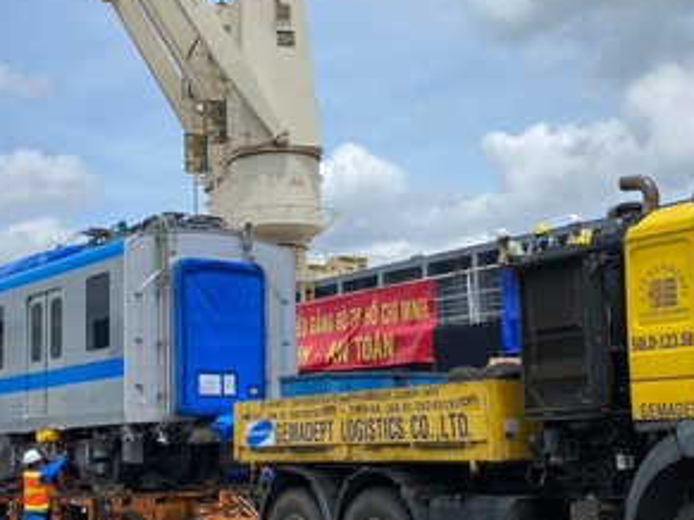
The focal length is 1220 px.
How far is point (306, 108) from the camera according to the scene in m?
27.3

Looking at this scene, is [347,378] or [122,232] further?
[122,232]

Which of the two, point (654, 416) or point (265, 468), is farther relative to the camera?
point (265, 468)

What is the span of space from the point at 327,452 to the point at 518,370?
2.15 m

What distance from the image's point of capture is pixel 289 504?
11.2 metres

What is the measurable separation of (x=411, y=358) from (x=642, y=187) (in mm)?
13507

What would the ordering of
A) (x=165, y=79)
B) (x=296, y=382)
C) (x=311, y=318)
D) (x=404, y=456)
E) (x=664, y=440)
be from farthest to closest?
(x=165, y=79) > (x=311, y=318) > (x=296, y=382) > (x=404, y=456) > (x=664, y=440)

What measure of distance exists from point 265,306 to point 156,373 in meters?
1.93

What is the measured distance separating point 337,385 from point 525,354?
2773 millimetres

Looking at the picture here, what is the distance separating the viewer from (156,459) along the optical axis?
1499cm

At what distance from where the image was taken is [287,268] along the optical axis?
1606 cm

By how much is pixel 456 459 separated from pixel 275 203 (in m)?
17.8

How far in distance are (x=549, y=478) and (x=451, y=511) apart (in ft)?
2.61

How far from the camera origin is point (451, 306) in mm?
21252

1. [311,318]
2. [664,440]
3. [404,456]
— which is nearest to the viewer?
[664,440]

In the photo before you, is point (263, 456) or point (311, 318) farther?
point (311, 318)

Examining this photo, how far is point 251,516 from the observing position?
535 inches

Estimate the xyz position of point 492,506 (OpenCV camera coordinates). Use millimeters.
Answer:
(1063, 1809, 9092)

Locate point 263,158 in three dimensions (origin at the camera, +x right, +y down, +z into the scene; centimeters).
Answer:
(-185, -224, 2688)

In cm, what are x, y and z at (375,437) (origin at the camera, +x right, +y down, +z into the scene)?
(23, 145, 1007)

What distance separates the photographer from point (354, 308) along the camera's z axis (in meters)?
23.4

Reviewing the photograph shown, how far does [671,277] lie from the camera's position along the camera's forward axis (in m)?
7.98

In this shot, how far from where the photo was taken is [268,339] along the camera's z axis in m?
15.4
